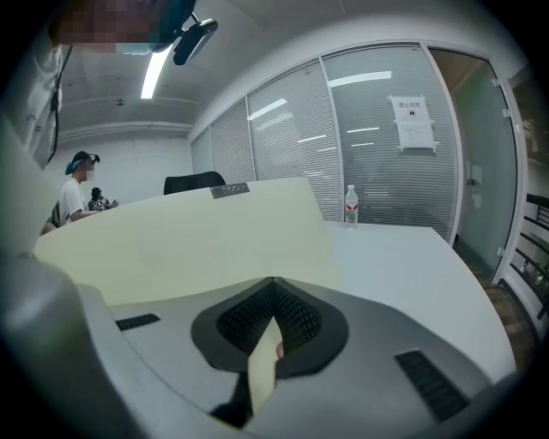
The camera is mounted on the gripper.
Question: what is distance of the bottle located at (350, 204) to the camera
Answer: 575 mm.

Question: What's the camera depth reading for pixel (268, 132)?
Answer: 1382 mm.

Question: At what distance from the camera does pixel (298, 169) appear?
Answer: 1306 mm.

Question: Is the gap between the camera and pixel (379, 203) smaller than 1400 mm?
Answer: Yes.

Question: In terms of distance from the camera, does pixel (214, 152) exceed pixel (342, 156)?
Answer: Yes.

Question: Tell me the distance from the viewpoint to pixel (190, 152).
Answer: 2624 mm.

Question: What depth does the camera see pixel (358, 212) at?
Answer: 1074 mm.

